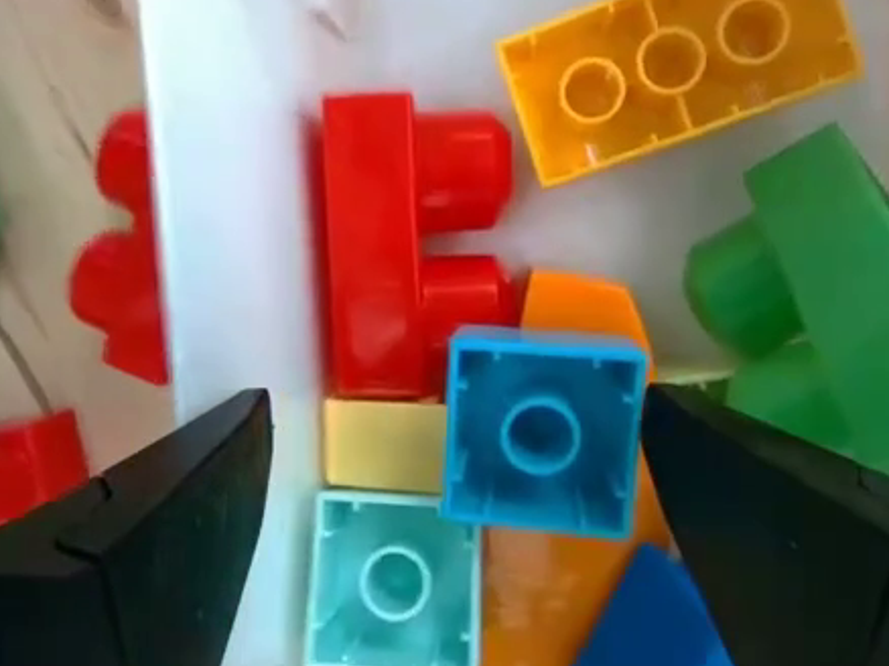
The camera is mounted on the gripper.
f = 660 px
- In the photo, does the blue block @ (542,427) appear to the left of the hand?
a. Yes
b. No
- b. No
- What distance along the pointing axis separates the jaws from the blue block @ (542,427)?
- 0.6 cm
